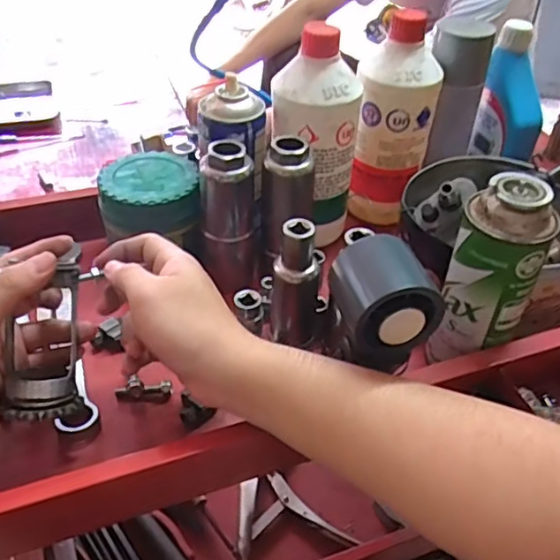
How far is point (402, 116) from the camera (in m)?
0.581
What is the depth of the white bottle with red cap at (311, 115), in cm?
58.4
